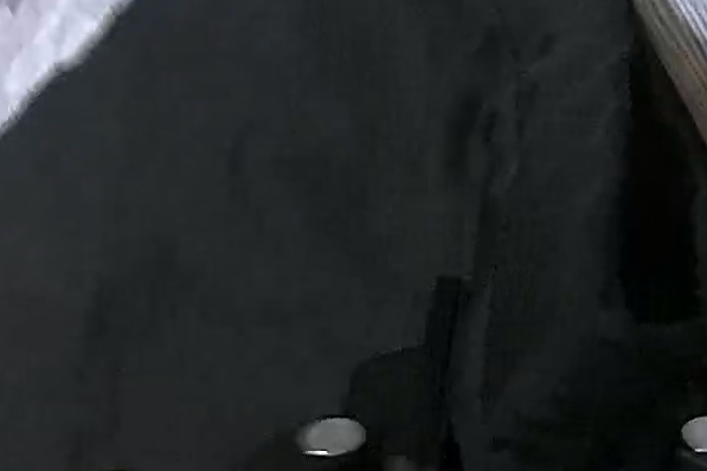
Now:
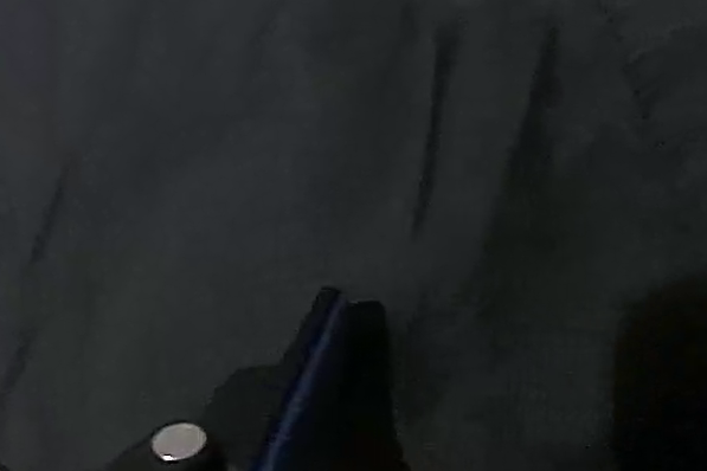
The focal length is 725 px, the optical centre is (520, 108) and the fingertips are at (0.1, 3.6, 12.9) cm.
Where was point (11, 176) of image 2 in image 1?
[64, 301]
